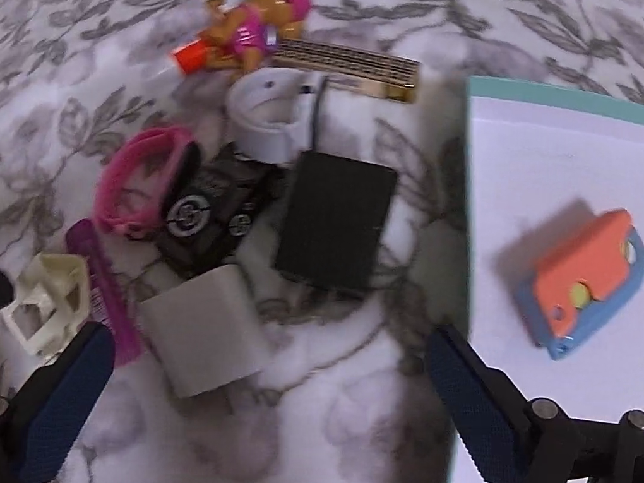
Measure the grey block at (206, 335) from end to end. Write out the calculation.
Real size ≈ 4.2 cm
Edge pixels: (183, 282), (227, 384)
Apparent size = √((227 − 183)² + (384 − 282)²) = 111 px
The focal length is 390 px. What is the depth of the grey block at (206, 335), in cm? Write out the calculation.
Depth = focal length × real size / apparent size = 390 × 4.2 / 111 = 14.8 cm
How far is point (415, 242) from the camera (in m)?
0.162
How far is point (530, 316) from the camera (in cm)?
12.7
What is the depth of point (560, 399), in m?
0.116
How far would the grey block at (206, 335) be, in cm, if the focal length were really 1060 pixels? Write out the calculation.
Depth = focal length × real size / apparent size = 1060 × 4.2 / 111 = 40.1 cm
